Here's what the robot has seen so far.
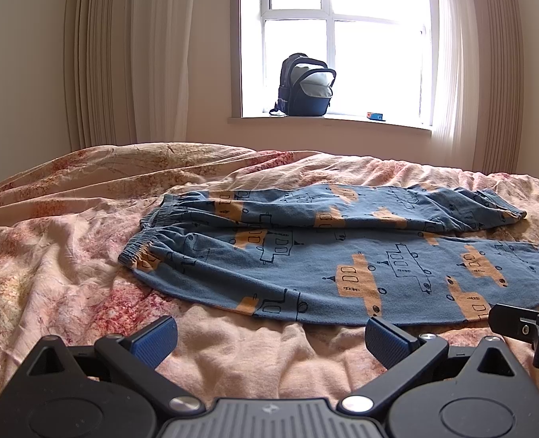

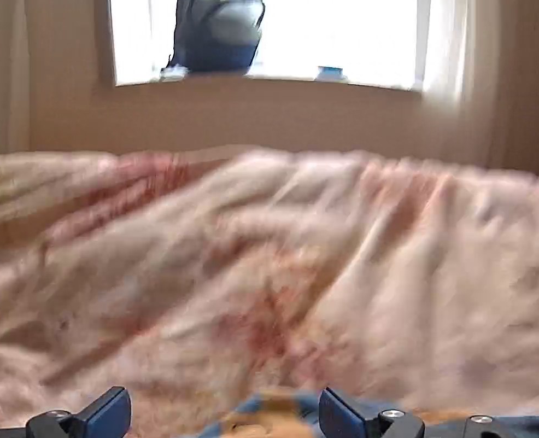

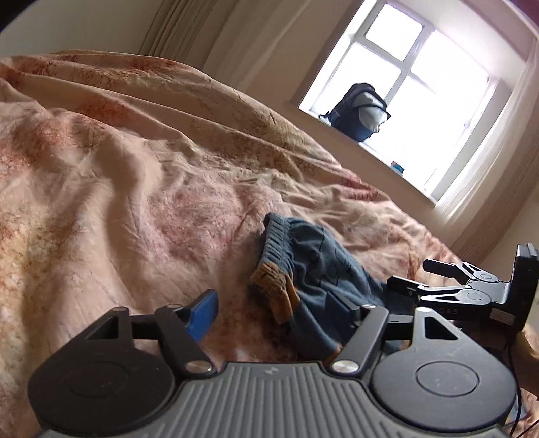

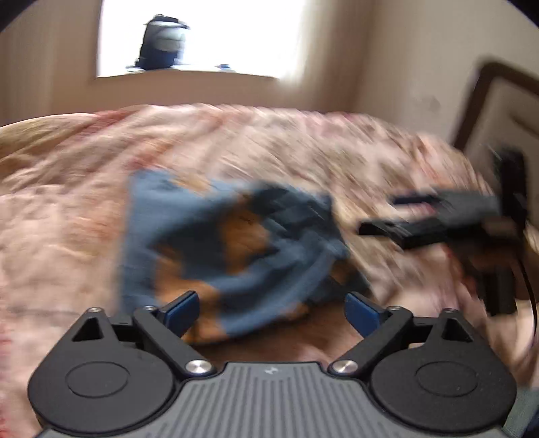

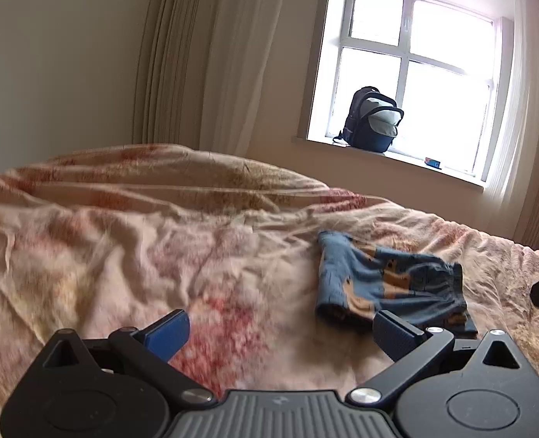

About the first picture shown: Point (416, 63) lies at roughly 6.6 ft from the camera.
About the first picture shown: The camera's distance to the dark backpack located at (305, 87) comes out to 5.6 ft.
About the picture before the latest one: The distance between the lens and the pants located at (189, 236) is 0.6 ft.
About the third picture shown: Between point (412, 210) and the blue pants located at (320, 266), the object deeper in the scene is point (412, 210).
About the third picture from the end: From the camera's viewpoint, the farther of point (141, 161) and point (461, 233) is point (461, 233).
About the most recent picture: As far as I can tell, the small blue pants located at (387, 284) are 1.1 ft from the camera.
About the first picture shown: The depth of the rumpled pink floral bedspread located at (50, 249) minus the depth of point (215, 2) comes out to -3.7 ft.
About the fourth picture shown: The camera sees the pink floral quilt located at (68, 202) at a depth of 0.8 ft.
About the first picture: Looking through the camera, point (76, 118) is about 5.7 ft away.
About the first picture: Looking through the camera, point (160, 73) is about 5.1 ft away.
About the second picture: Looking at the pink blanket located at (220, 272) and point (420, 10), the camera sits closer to the pink blanket located at (220, 272).
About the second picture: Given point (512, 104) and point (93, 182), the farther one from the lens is point (512, 104).
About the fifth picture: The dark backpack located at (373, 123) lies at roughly 5.5 ft from the camera.
